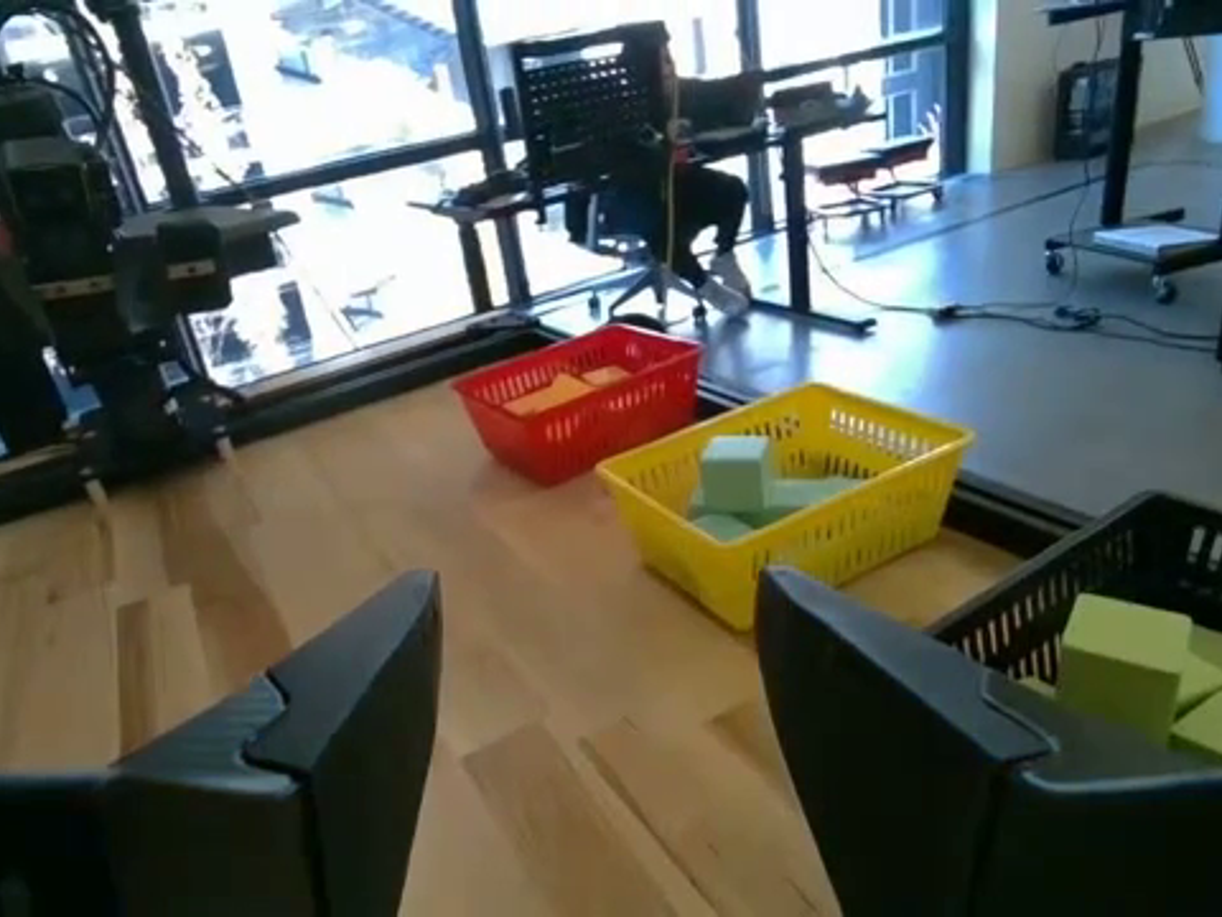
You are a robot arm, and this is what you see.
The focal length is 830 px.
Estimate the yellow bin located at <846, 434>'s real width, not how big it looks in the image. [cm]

16.1

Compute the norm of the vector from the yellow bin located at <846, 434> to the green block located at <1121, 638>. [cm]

22.5

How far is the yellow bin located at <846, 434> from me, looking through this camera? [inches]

18.3

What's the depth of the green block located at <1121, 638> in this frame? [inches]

9.9

